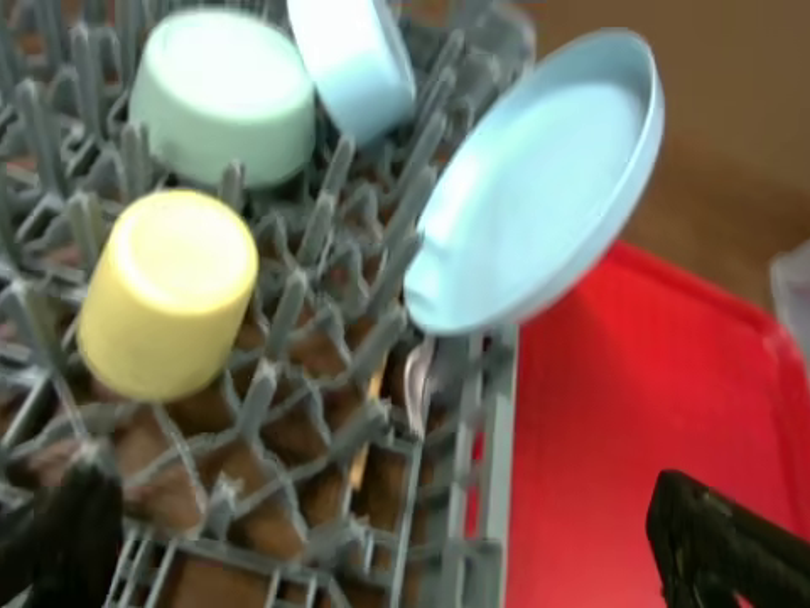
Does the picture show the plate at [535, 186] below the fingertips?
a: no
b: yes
a
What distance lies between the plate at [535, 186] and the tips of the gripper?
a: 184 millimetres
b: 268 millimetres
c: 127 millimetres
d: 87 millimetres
b
